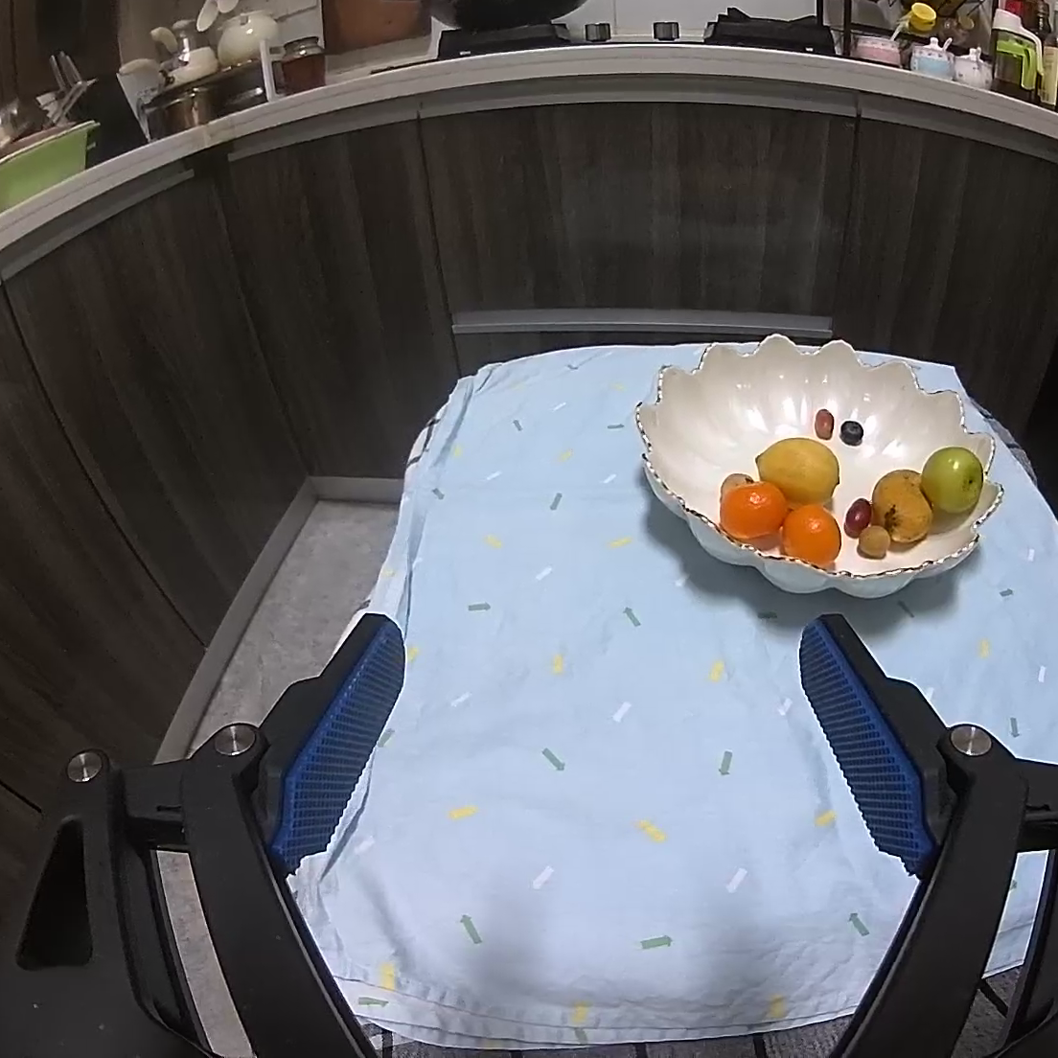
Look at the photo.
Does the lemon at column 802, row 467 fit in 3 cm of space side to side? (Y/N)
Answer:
N
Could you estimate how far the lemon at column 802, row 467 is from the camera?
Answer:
around 40 cm
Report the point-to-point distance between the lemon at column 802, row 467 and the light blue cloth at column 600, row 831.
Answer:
around 27 cm
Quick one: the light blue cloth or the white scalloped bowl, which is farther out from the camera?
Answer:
the white scalloped bowl
